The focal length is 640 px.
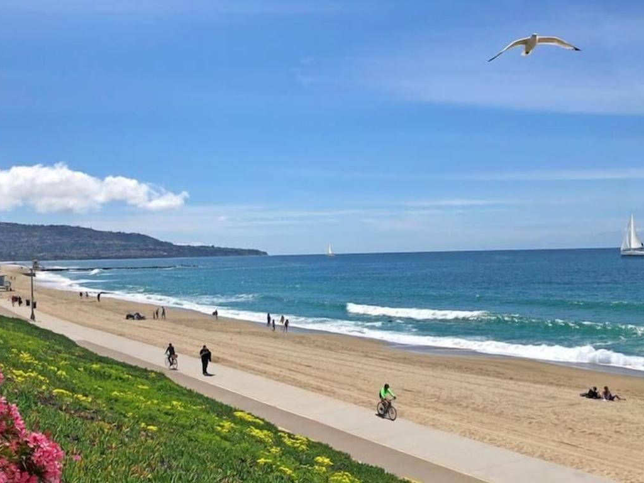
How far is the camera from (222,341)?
37244 millimetres

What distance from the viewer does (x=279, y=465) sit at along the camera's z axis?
8647 mm

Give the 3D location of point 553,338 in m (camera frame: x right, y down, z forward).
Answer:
(14.42, 6.03, 39.95)

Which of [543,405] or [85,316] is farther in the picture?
[85,316]

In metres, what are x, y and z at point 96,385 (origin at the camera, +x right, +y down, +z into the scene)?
(-4.23, 2.70, 11.86)

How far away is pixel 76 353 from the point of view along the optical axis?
1834 centimetres

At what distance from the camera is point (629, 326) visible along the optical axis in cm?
4338

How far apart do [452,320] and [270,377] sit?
91.1 ft

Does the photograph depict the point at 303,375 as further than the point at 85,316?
No

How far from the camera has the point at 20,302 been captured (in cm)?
5606

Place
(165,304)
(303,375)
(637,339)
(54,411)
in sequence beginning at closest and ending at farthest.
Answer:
(54,411), (303,375), (637,339), (165,304)

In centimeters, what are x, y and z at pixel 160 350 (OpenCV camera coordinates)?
(-769, 521, 3016)

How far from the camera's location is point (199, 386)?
20711 mm

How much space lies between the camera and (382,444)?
578 inches

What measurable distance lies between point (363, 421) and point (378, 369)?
11524 mm

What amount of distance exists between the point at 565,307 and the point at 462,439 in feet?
148

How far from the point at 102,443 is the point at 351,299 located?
212 feet

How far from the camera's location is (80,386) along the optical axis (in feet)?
36.3

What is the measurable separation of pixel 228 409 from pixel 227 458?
19.7ft

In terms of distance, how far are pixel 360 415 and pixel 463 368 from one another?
1345 cm

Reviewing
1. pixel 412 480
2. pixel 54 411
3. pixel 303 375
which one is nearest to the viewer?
pixel 54 411

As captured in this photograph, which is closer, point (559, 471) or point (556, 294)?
point (559, 471)

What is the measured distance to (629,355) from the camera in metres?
33.4
